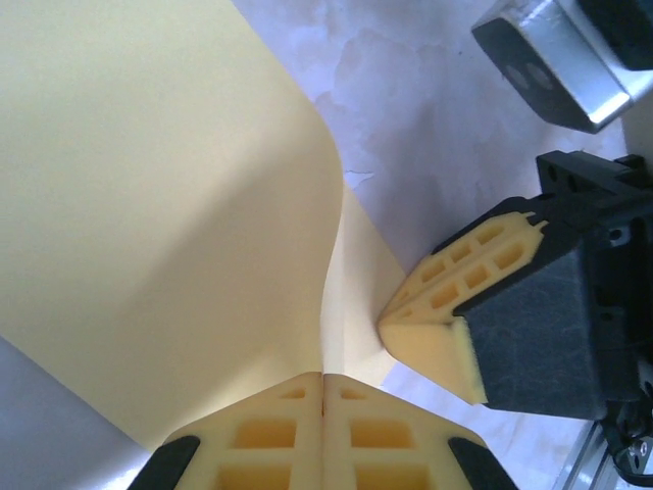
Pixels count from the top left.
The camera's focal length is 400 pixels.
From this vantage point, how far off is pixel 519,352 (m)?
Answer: 0.115m.
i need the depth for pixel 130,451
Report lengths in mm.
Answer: 100mm.
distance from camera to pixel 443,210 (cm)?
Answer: 17.1cm.
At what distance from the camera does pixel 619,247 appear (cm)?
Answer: 10.8cm.
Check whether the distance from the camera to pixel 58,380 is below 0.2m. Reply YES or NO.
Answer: YES.
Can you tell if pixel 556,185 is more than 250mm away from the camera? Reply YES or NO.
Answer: NO.
